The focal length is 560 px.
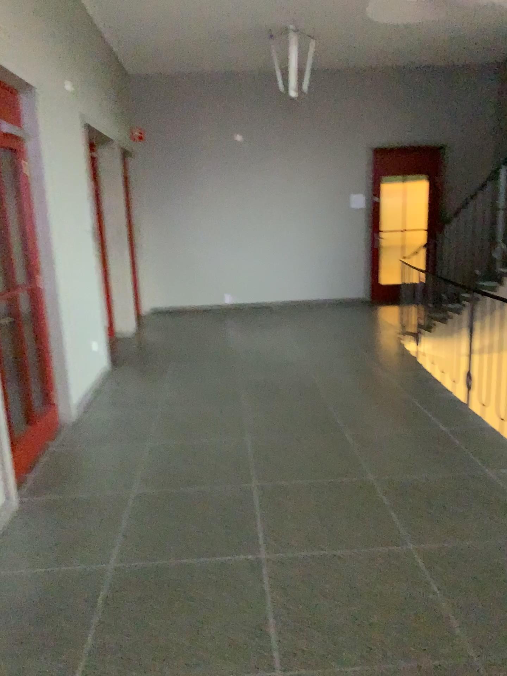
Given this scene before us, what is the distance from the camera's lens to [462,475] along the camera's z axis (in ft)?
10.7

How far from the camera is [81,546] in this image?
2670mm

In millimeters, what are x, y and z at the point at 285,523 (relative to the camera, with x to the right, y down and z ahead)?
(166, 975, 2840)

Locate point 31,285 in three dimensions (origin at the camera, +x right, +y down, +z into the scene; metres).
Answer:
(-1.45, -0.30, 3.67)

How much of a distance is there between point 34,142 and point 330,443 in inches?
111

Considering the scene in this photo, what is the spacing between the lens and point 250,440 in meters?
3.85

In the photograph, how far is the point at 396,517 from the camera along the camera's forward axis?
9.37 ft

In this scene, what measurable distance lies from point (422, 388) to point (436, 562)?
2.44 meters

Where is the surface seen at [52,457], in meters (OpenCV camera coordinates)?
(-1.31, 0.83, 3.67)

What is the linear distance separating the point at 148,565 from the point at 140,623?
357mm

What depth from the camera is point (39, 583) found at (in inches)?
94.7

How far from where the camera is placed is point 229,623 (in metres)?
2.16

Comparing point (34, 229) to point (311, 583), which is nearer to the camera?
point (311, 583)

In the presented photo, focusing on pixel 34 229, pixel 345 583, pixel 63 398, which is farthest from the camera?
pixel 63 398

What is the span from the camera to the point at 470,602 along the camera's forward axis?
2.22m

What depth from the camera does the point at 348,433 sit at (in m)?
3.93

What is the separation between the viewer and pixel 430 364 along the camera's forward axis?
4.94 metres

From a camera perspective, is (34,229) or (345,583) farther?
(34,229)

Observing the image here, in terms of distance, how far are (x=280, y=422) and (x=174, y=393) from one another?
3.77ft

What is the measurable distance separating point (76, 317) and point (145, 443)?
4.55 feet

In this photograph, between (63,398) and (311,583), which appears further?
(63,398)

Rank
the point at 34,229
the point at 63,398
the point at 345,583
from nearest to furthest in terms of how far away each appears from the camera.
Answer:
1. the point at 345,583
2. the point at 34,229
3. the point at 63,398

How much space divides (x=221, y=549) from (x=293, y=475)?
822mm
